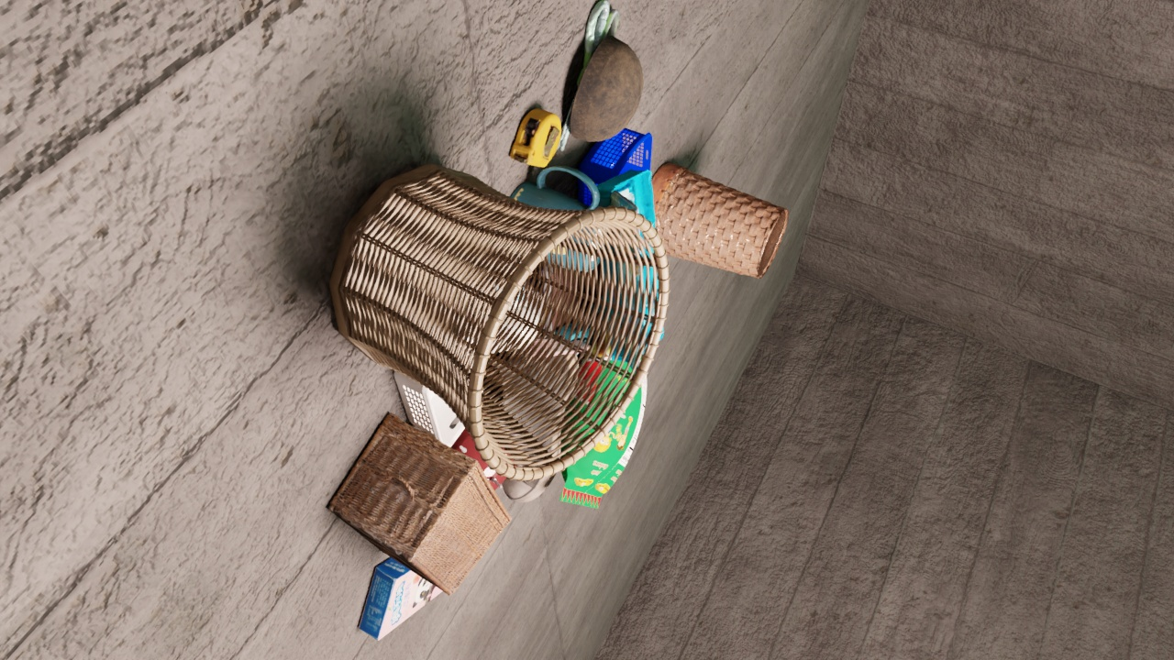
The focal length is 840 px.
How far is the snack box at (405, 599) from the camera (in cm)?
104.1
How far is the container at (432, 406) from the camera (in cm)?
88.0
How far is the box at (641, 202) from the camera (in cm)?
100.2
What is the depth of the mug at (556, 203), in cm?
93.4
